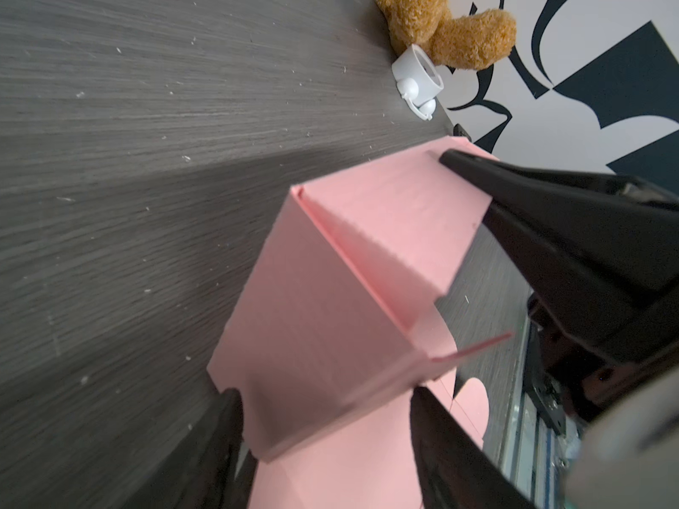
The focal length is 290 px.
distance from camera to the point at <203, 219>:
0.154 meters
nearer to lens (the point at <392, 449> / the point at <19, 396>):
The point at <19, 396>
the point at <658, 36>–the point at <392, 449> distance:
0.693 meters
closest between the point at <634, 28> and the point at <260, 30>:
The point at <260, 30>
sensor-to-point at <123, 389> distance:
0.108 meters
the point at <658, 36> depth:
0.459 meters
distance between the point at <19, 396> and the point at <260, 30>:
0.296 meters
